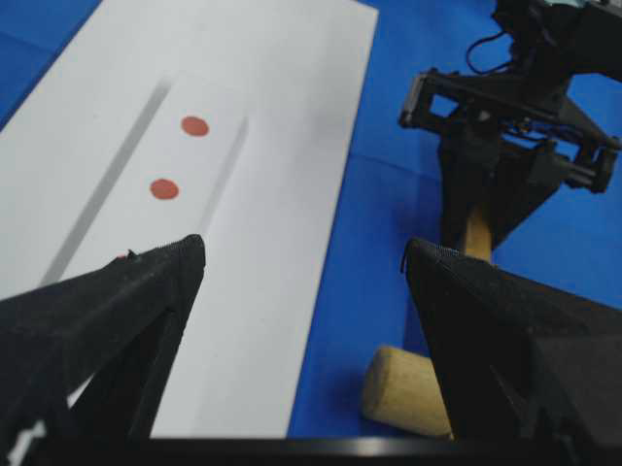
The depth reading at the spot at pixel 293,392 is thirty-four centimetres.
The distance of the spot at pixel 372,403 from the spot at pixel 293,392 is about five centimetres.
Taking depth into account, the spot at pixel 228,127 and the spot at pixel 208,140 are two centimetres apart.
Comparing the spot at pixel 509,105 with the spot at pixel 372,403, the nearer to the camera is the spot at pixel 372,403.
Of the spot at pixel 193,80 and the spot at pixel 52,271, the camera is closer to the spot at pixel 52,271.
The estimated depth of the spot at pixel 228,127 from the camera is forty-three centimetres.
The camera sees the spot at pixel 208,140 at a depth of forty-one centimetres.
